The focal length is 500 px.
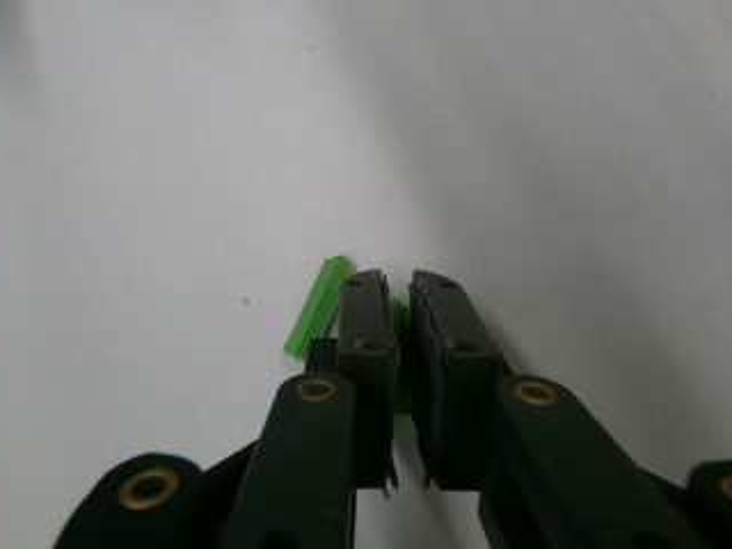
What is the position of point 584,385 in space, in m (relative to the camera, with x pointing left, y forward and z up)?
(-0.046, 0.107, -0.024)

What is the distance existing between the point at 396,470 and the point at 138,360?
0.210 feet

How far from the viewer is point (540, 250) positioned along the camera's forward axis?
0.385 feet

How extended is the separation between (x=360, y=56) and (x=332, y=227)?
52mm

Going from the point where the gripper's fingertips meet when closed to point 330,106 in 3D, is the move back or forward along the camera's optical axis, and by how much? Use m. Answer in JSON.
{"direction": "forward", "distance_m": 0.021}

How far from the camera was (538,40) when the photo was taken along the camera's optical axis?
136 mm

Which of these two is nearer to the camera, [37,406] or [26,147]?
[37,406]

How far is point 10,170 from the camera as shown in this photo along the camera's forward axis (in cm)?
13.3

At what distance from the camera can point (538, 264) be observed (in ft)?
0.38

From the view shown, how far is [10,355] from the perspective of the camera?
0.12 metres

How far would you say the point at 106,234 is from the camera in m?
0.12

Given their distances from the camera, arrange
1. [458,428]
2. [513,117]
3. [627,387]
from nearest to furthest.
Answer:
1. [458,428]
2. [627,387]
3. [513,117]

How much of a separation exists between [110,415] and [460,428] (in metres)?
0.08

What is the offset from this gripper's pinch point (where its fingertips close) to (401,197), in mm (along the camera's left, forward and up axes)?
(-4, 11, 25)

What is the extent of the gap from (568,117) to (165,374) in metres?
0.12

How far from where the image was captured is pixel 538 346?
0.363 feet

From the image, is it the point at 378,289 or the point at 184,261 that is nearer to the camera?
the point at 378,289

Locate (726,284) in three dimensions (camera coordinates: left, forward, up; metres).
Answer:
(-0.080, 0.113, -0.002)

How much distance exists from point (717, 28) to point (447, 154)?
8.0 cm

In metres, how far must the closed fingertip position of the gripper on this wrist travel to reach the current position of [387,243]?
0.02

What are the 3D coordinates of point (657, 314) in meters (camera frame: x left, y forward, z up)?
(-0.064, 0.111, -0.009)

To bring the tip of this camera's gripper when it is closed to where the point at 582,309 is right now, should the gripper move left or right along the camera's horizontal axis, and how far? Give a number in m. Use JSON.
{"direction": "right", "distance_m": 0.044}

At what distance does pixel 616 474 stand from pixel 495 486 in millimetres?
20

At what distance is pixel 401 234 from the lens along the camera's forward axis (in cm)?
12.0

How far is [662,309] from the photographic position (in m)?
0.11

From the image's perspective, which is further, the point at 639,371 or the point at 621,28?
the point at 621,28

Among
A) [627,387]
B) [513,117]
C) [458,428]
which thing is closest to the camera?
[458,428]
